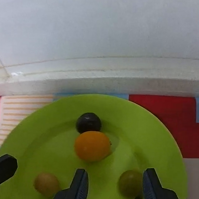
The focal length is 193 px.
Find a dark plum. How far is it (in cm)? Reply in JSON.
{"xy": [88, 122], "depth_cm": 21.0}
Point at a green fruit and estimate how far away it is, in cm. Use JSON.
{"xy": [130, 183], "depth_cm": 16.7}
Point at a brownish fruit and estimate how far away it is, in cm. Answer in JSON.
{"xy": [46, 183], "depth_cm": 18.0}
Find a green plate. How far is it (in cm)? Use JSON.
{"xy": [25, 145], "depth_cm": 21.7}
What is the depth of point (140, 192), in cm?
16.9
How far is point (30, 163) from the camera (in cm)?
21.0
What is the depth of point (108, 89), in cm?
24.5
